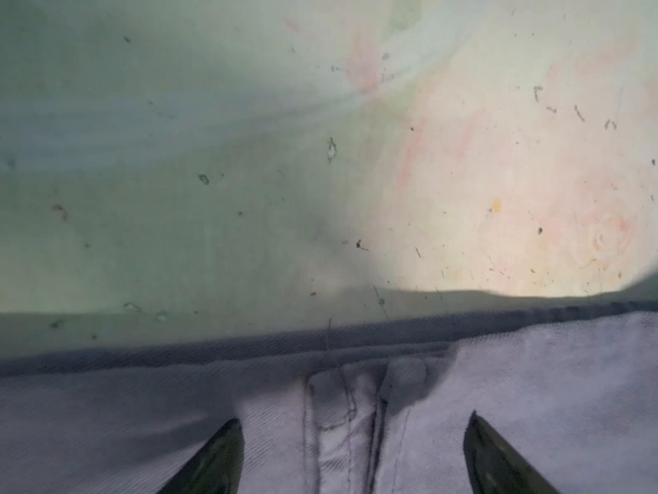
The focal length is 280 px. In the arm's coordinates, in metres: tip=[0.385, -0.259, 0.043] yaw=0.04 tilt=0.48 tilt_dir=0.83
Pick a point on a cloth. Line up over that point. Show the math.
Cloth: pixel (616, 392)
Spot straight below the gripper: (340, 380)
Error right in the image ≈ 0.176 m
Error up in the image ≈ -0.039 m
Image right, in the arm's axes = (cos(yaw), sin(yaw)) = (cos(0.04), sin(0.04)) = (0.999, 0.040)
Image up, in the arm's axes = (-sin(yaw), cos(yaw)) = (-0.040, 0.999)
Move = error right × image right + error up × image up = 0.176 × (0.999, 0.040) + (-0.039) × (-0.040, 0.999) = (0.177, -0.032) m
Goal = tip + move = (0.385, -0.259) + (0.177, -0.032) = (0.562, -0.291) m
Distance to move = √(0.177² + (-0.032)²) = 0.180 m
Lined up before moving (within 0.02 m)? 0.180 ≥ 0.02, so no
